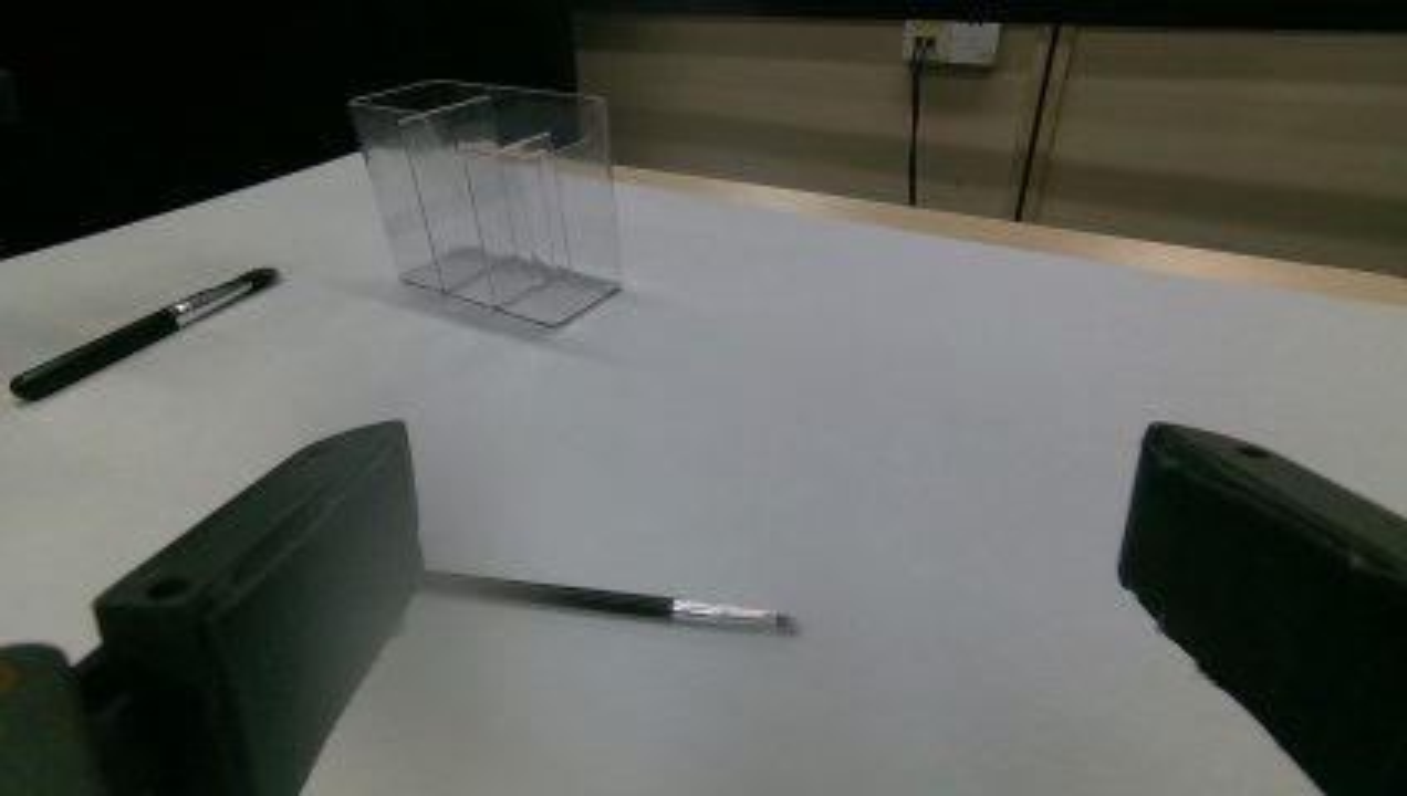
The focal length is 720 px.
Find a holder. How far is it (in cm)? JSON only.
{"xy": [486, 157], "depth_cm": 32.5}
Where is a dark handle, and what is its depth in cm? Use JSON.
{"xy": [91, 356], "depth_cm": 34.2}
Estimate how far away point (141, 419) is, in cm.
31.0
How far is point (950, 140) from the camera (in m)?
1.447
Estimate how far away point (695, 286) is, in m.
0.398
